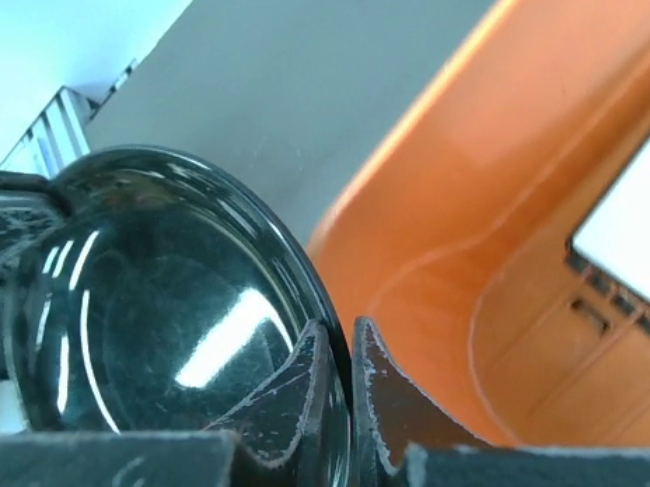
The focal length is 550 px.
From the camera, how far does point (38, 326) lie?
0.714 ft

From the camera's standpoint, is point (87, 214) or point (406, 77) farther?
point (406, 77)

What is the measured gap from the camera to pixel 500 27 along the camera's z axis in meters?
0.184

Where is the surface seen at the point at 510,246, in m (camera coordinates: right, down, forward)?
(0.102, 0.002, 0.295)

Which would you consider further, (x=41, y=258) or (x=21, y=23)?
(x=21, y=23)

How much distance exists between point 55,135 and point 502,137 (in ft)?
1.860

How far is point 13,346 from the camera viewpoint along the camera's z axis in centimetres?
22.1

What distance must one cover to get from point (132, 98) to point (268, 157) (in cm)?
21.1

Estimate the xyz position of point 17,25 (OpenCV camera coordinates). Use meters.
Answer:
(-0.314, -0.223, 0.582)

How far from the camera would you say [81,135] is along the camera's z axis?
615 millimetres

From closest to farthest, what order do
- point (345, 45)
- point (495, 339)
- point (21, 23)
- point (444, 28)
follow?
point (495, 339), point (444, 28), point (345, 45), point (21, 23)

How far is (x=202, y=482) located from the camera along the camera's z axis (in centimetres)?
3.2

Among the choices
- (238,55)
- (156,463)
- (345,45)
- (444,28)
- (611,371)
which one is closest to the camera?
(156,463)

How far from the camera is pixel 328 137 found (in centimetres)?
42.4

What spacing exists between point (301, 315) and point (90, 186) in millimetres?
93

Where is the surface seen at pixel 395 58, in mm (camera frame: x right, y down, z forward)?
(52, -136, 404)

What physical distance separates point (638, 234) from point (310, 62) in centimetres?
29.5

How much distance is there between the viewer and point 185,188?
18.4 cm

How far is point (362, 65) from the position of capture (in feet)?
1.378

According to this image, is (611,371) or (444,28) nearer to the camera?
(611,371)

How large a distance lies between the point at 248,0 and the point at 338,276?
15.10 inches

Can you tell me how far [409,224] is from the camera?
0.759 feet

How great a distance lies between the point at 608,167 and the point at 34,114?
2.084 ft
